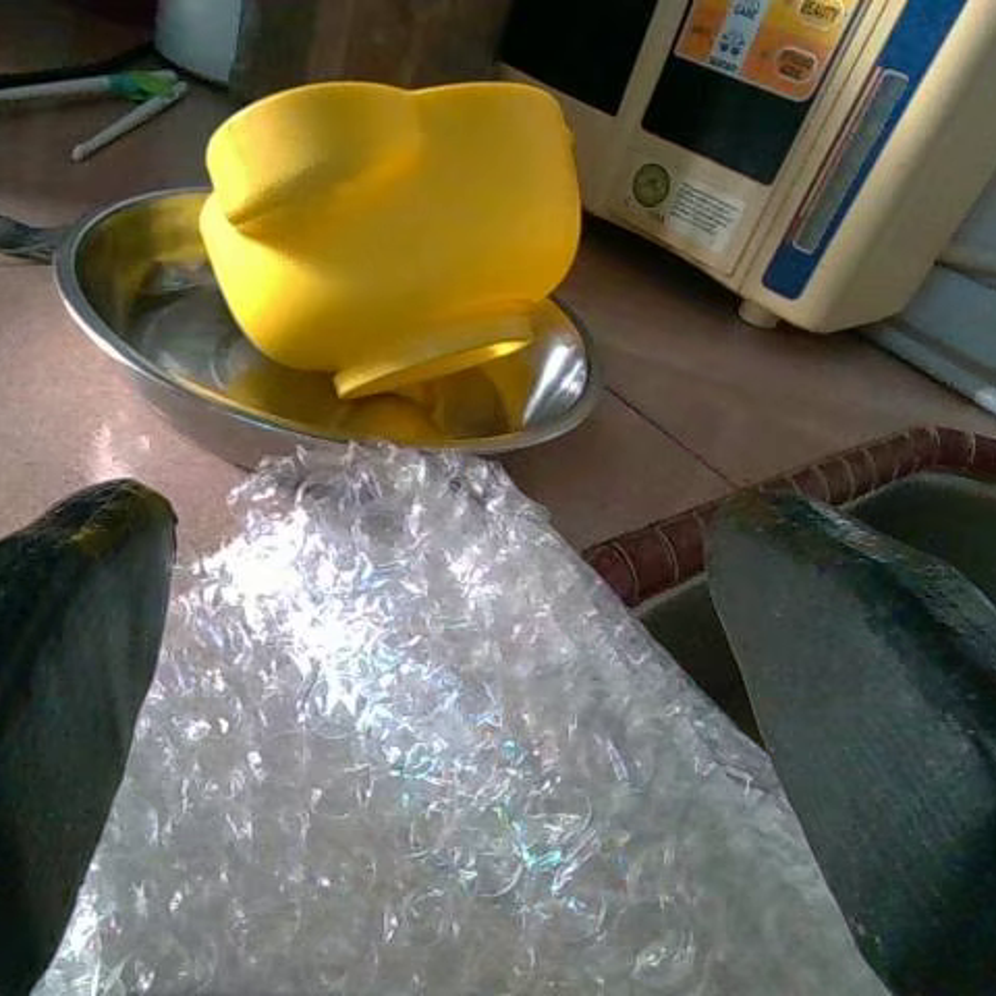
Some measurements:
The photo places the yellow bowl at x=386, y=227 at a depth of 20.0 centimeters.
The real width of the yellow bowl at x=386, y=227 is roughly 9.9 centimeters.
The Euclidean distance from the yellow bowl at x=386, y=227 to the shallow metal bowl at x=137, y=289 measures 9.6 centimeters.
